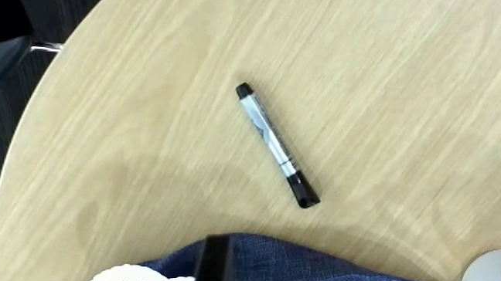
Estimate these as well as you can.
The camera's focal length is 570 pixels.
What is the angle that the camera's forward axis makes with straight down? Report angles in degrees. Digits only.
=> 13
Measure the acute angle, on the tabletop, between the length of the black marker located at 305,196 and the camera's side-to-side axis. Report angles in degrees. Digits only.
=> 58
